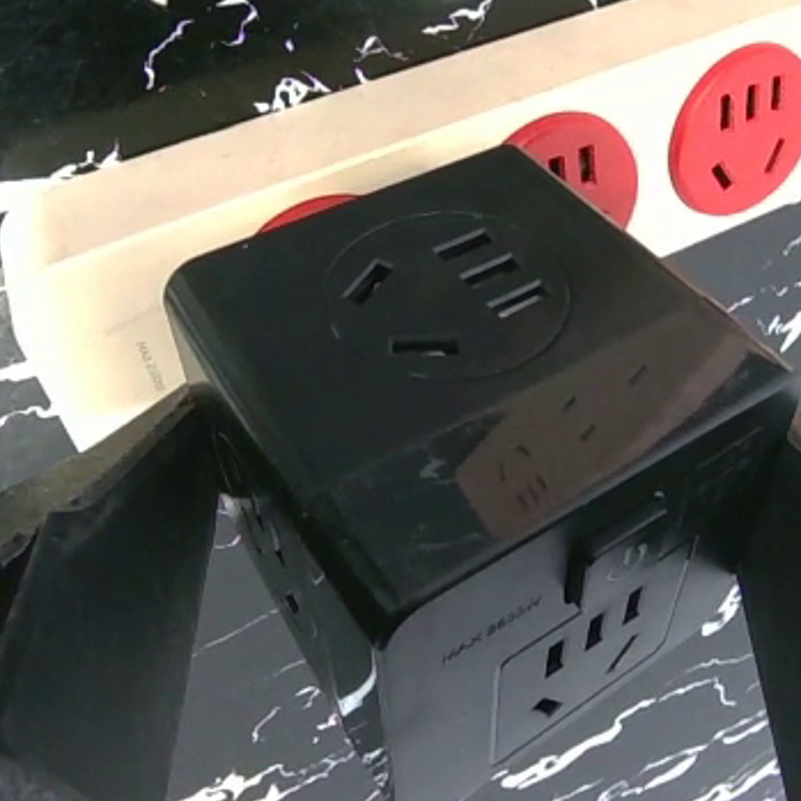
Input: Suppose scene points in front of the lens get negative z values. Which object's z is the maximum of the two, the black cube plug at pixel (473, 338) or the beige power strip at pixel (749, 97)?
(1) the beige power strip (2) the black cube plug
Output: 2
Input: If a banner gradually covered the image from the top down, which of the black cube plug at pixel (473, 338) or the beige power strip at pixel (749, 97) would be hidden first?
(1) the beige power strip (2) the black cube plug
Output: 1
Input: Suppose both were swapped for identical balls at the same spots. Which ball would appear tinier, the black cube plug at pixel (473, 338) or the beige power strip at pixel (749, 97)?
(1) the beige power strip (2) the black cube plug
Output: 1
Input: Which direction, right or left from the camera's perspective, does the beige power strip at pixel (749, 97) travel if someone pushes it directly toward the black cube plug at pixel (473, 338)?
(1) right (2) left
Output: 2
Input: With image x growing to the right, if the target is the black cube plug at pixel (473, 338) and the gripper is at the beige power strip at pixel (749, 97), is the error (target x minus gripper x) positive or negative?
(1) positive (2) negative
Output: 2
